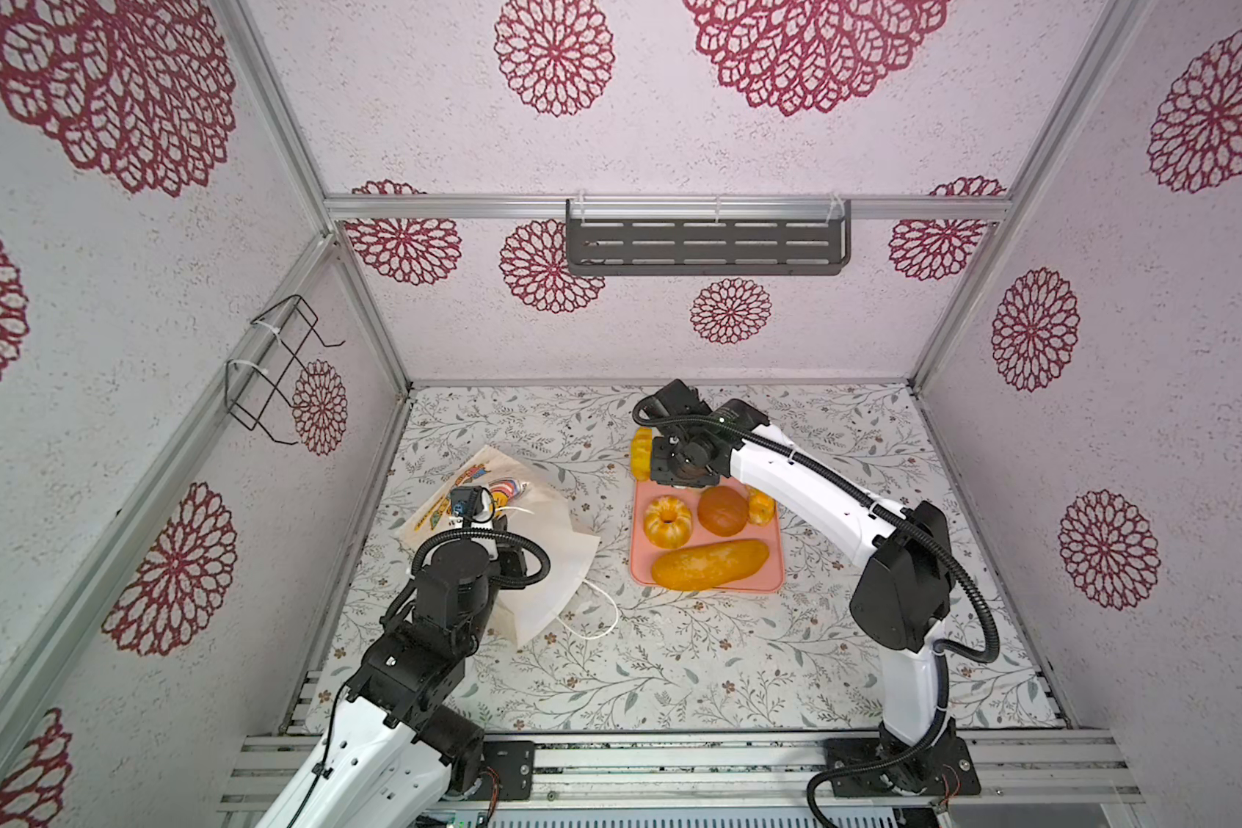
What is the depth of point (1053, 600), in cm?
89.6
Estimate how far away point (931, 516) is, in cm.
51.5
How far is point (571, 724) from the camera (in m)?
0.804
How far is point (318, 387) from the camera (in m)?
0.972
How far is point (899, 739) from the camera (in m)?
0.656
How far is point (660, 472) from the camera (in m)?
0.787
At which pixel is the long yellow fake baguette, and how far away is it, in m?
(696, 568), 0.896 m
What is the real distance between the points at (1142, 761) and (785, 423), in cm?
74.0
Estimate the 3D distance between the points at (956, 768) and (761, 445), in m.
0.567
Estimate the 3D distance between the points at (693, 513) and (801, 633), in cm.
27.1
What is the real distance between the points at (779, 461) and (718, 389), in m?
0.669
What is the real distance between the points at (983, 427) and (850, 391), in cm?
26.8
